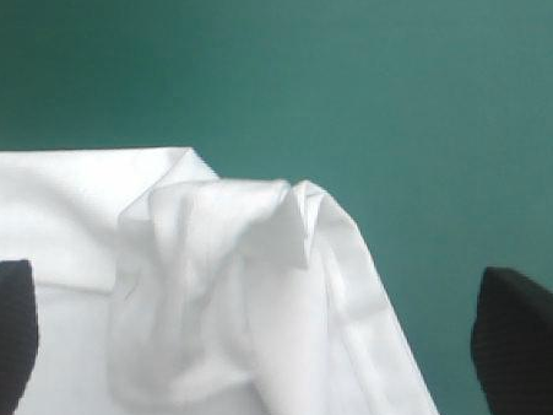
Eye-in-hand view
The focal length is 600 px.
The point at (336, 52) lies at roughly 27.5 cm from the camera.
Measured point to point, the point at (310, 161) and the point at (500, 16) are 10.7 cm apart.
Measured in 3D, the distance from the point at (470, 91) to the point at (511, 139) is 2.7 cm.
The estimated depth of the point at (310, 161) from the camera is 26.6 cm.
